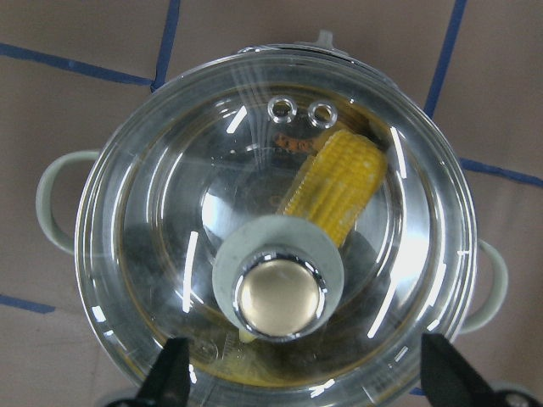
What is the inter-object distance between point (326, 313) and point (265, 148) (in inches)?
6.39

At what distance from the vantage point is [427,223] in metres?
0.25

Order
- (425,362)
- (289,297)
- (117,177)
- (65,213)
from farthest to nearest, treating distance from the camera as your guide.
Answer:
(65,213) → (117,177) → (289,297) → (425,362)

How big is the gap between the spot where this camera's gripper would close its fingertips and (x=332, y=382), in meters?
0.12

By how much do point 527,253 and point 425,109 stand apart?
177 millimetres

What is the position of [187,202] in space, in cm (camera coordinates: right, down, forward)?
(-6.4, -0.2, 29.5)

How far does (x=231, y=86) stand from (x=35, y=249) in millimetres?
275

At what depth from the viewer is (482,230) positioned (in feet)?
1.25

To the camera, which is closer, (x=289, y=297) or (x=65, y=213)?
(x=289, y=297)

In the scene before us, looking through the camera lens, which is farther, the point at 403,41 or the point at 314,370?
the point at 403,41

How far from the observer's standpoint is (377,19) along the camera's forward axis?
346mm

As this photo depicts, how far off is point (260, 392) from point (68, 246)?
0.16 metres

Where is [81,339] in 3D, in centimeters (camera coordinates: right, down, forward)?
(-19.1, 13.5, 39.4)

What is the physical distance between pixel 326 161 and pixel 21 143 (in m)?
0.28

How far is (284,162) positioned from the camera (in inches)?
12.79

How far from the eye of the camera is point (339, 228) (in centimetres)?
27.6

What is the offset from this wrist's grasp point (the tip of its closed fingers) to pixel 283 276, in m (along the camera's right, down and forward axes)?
(-0.007, -0.026, 0.013)

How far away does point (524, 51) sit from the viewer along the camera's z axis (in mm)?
352

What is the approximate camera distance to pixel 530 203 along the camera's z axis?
377 mm

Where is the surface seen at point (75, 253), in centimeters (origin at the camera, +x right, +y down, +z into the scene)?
(-11.6, 2.9, 23.1)

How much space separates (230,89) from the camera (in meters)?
0.23

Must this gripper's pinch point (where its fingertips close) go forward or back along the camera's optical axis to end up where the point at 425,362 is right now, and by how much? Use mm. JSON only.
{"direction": "back", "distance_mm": 18}

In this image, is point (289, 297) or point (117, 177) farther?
point (117, 177)

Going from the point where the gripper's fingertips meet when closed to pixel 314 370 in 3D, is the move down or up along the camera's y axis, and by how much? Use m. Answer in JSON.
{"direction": "down", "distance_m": 0.056}

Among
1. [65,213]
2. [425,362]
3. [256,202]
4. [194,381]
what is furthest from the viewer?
[65,213]

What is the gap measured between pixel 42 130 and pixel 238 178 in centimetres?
19.1

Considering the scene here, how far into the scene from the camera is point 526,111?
36.0 centimetres
